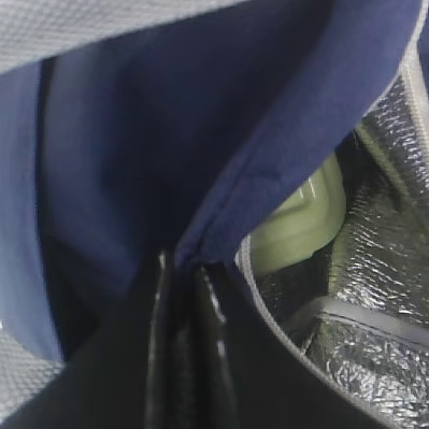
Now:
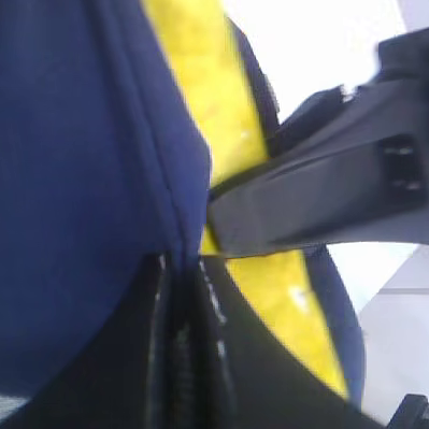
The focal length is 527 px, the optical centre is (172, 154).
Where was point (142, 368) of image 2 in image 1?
on the gripper
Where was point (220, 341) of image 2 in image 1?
on the gripper
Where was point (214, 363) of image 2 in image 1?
on the gripper
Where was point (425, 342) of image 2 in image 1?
out of view
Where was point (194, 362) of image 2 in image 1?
on the gripper
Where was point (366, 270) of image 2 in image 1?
out of view
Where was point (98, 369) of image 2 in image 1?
on the gripper
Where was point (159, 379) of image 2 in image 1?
on the gripper
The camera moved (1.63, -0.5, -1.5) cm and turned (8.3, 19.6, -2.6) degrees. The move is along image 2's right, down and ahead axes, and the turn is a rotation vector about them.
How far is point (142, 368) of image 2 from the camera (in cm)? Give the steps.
In image 1: it moves with the camera, so can't triangulate
Depth ≈ 7.4 cm
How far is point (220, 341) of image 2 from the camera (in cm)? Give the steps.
In image 1: it moves with the camera, so can't triangulate
Depth ≈ 8.1 cm
